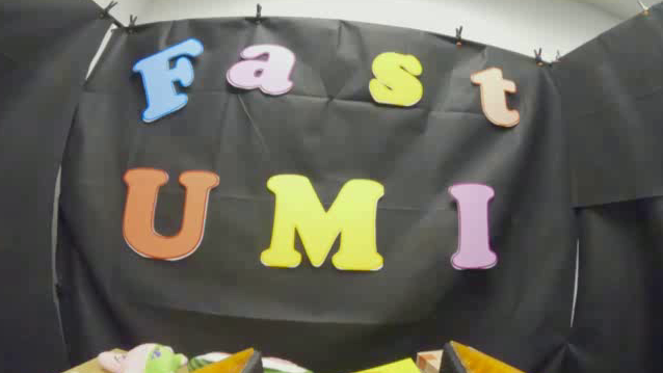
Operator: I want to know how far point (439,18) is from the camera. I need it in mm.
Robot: That's 1124 millimetres.
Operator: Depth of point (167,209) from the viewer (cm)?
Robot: 90.7 centimetres.
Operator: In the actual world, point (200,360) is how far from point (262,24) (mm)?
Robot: The distance is about 1227 millimetres.
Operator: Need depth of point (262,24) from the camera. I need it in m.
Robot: Around 1.089 metres.
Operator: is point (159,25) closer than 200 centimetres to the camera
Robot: yes
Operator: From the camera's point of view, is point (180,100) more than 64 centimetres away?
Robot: yes
